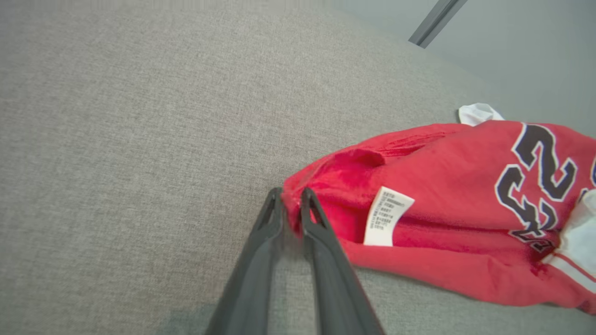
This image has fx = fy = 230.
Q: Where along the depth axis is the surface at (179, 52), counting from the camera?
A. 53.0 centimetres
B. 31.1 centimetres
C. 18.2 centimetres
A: C
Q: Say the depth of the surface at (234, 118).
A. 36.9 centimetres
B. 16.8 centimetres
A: B
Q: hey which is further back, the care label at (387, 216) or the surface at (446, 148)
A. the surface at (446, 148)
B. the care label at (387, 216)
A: A
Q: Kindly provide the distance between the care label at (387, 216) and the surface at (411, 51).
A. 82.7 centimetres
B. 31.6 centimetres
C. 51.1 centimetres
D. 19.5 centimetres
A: B
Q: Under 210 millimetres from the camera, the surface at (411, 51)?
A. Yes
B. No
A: B
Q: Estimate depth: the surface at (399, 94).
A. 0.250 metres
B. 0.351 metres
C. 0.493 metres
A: A
